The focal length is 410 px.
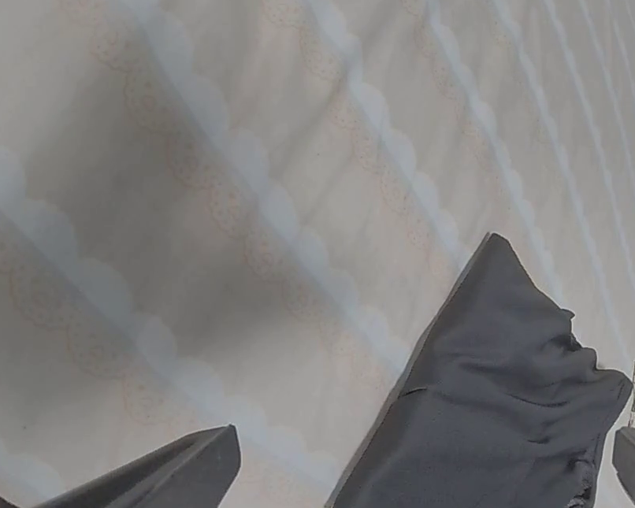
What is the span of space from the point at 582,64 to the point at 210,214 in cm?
36.9

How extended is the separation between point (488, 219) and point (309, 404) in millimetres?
167

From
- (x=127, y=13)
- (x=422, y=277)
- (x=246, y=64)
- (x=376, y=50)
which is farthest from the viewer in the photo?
(x=422, y=277)

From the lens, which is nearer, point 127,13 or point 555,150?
point 127,13

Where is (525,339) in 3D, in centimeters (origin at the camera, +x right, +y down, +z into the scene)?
(14.2, 6.1, 25.6)

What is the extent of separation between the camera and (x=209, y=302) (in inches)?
6.81

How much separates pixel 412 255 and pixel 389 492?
0.139 meters

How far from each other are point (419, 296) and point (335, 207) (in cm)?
7.8

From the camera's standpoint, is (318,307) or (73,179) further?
(318,307)

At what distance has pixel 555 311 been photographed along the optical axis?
27.3 cm

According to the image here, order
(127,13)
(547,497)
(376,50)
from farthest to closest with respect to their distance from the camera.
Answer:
(547,497) > (376,50) > (127,13)

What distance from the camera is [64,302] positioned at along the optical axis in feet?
0.476

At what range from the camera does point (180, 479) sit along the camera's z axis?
0.075 meters

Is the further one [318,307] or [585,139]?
[585,139]

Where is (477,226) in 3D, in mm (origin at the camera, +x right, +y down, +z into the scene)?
(105, -18, 255)

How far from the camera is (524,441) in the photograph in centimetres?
26.4

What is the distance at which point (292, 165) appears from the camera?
185 mm

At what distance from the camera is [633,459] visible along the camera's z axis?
0.226 ft

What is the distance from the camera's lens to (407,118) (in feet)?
0.708

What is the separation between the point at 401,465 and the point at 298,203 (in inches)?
6.13

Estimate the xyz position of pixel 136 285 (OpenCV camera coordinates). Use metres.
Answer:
(-0.070, 0.012, 0.158)

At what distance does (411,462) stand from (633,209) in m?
0.436

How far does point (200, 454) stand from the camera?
0.266 ft
